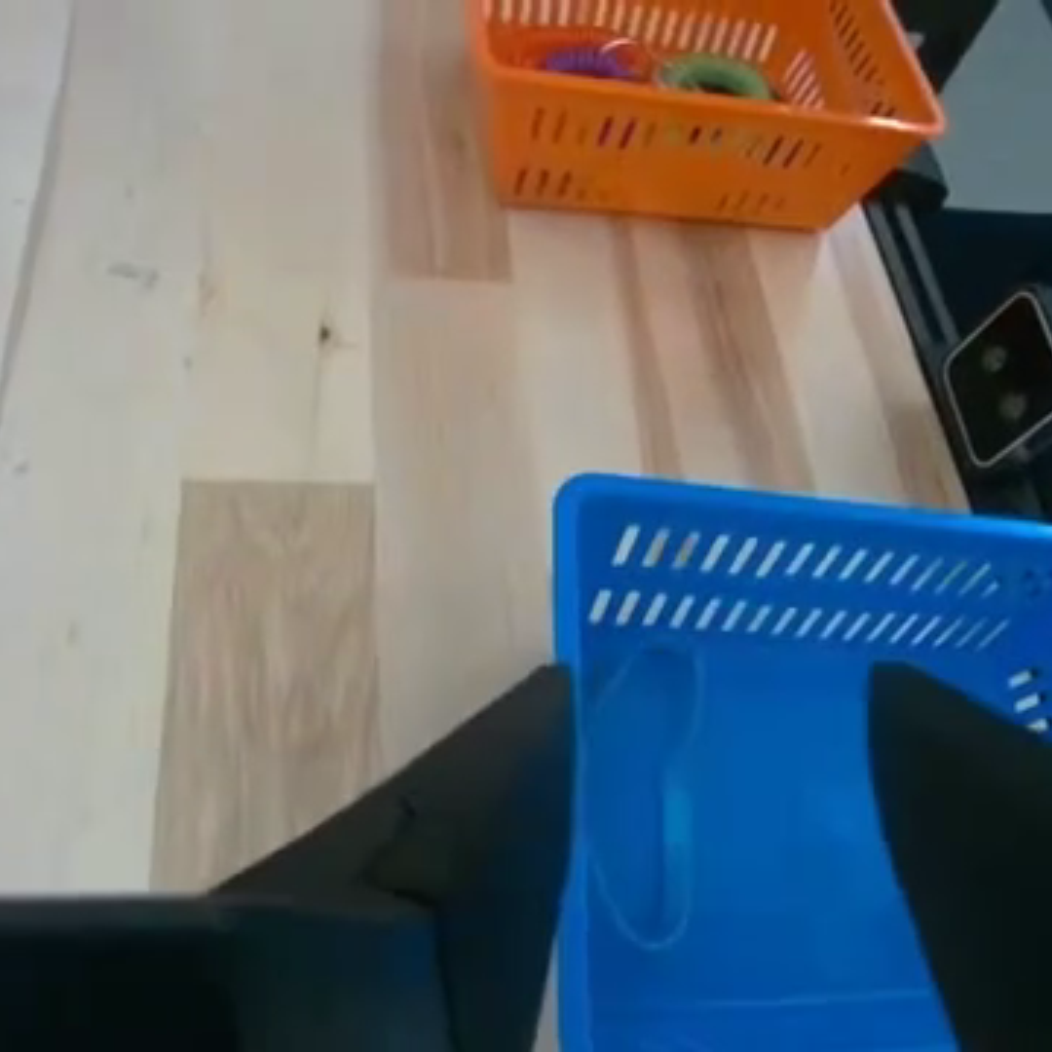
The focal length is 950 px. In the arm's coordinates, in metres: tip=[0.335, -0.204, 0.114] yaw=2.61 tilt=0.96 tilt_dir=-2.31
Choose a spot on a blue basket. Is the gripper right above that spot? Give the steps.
Blue basket: pixel (740, 594)
Spot straight below the gripper: (543, 915)
Offset right in the image ~ 0.040 m
Offset up in the image ~ 0.071 m
Image right, in the arm's axes = (cos(yaw), sin(yaw)) = (cos(2.61), sin(2.61)) = (-0.862, 0.507)
Image up, in the arm's axes = (-sin(yaw), cos(yaw)) = (-0.507, -0.862)
Move = offset right * image right + offset up * image up = 0.040 * (-0.862, 0.507) + 0.071 * (-0.507, -0.862) = (-0.070, -0.041) m
Goal = tip + move = (0.335, -0.204) + (-0.070, -0.041) = (0.265, -0.245) m
Distance to move = sqrt((-0.070)**2 + (-0.041)**2) = 0.081 m
Lined up (within 0.02 m)? 0.081 >= 0.02, so no
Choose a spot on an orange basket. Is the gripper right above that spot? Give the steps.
Orange basket: pixel (603, 144)
Spot straight below the gripper: (543, 915)
Offset right in the image ~ -0.002 m
Offset up in the image ~ 0.213 m
Image right, in the arm's axes = (cos(yaw), sin(yaw)) = (cos(2.61), sin(2.61)) = (-0.862, 0.507)
Image up, in the arm's axes = (-sin(yaw), cos(yaw)) = (-0.507, -0.862)
Move = offset right * image right + offset up * image up = -0.002 * (-0.862, 0.507) + 0.213 * (-0.507, -0.862) = (-0.106, -0.185) m
Goal = tip + move = (0.335, -0.204) + (-0.106, -0.185) = (0.229, -0.389) m
Distance to move = sqrt((-0.106)**2 + (-0.185)**2) = 0.213 m
Lined up (within 0.02 m)? 0.213 >= 0.02, so no
